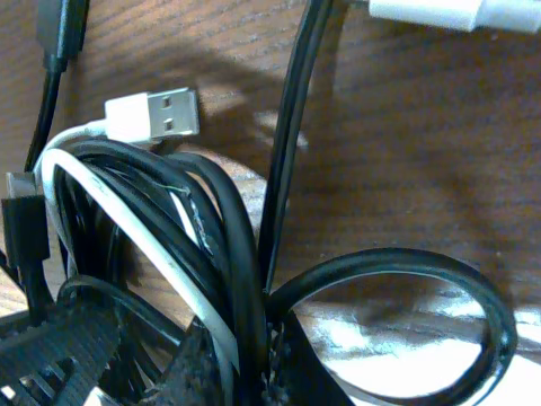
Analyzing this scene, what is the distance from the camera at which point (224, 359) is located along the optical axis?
0.229 ft

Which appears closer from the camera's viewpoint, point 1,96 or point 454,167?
point 454,167

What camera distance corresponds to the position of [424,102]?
0.246 ft

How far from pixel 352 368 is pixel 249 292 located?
0.162ft

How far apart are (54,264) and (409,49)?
0.154 metres

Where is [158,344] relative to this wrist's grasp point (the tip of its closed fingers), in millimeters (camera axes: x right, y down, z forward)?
(-29, 15, 29)

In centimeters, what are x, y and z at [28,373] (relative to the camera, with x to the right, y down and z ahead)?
(-6.3, 4.5, 8.9)

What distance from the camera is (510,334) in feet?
0.261

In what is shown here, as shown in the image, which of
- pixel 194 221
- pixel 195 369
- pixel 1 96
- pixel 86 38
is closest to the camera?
pixel 195 369

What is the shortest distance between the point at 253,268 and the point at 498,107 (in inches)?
2.13

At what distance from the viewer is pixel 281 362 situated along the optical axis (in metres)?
0.064

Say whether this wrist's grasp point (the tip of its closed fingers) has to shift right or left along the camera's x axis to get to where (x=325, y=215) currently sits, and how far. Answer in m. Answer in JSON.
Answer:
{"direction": "right", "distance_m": 0.023}

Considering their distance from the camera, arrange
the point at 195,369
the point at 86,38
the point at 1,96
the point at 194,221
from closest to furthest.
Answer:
1. the point at 195,369
2. the point at 194,221
3. the point at 86,38
4. the point at 1,96

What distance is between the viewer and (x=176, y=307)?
4.76 inches

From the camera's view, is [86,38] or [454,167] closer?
[454,167]

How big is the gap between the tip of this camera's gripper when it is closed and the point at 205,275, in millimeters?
29

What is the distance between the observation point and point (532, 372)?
8.3 cm

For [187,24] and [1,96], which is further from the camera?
[1,96]

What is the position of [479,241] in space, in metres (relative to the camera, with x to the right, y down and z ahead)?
(0.042, 0.008, 0.079)

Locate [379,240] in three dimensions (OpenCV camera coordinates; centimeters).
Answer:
(2.5, 0.9, 8.8)

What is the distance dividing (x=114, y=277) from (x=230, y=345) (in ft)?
0.228

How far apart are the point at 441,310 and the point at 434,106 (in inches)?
1.78

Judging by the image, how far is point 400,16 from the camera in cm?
7.0

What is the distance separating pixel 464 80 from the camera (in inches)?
2.80

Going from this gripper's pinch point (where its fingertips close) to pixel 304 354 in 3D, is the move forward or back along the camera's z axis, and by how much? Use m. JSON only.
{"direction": "back", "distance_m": 0.028}

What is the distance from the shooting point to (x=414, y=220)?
83 mm

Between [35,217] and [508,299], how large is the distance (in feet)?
0.382
